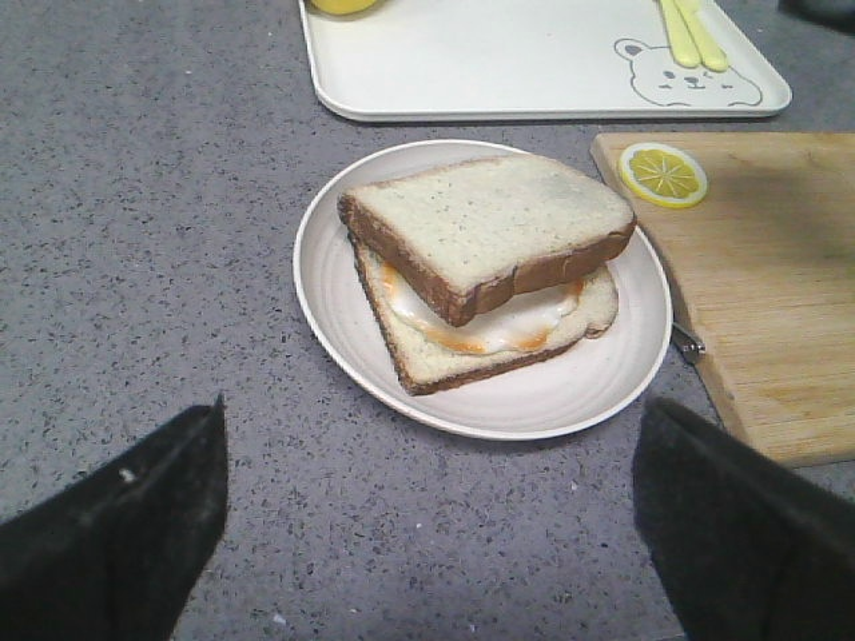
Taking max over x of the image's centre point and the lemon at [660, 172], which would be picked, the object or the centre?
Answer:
the object
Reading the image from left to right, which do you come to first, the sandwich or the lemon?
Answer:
the sandwich
